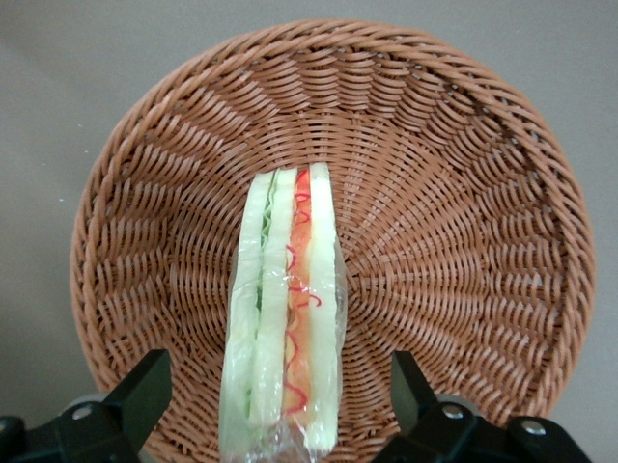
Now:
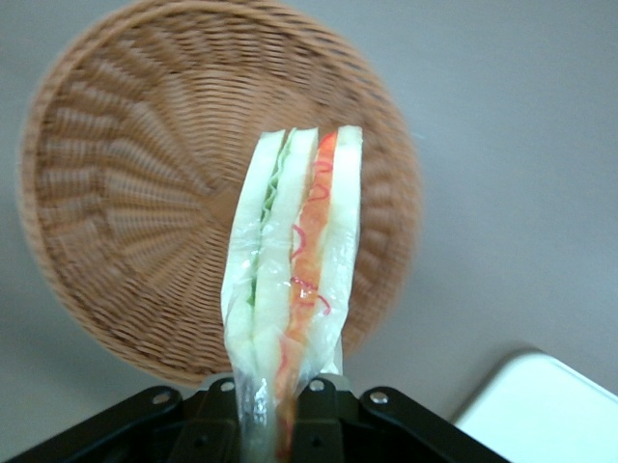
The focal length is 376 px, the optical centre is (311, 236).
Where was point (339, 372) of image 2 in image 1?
moved
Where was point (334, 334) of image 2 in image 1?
moved
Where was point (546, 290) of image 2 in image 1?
out of view
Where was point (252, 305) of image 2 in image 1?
moved
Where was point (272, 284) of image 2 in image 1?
moved
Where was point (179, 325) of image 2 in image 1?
hidden
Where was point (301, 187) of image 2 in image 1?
moved
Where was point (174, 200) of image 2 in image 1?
hidden
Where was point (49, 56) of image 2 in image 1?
[123, 79]
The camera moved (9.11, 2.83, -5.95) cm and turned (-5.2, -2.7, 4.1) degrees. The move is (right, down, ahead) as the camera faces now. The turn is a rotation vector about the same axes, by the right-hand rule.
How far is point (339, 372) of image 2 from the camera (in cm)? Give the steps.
Match in image 1: it moved, so can't triangulate
Depth ≈ 12.9 cm
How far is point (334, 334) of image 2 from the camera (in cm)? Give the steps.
Match in image 1: it moved, so can't triangulate
Depth ≈ 12.9 cm
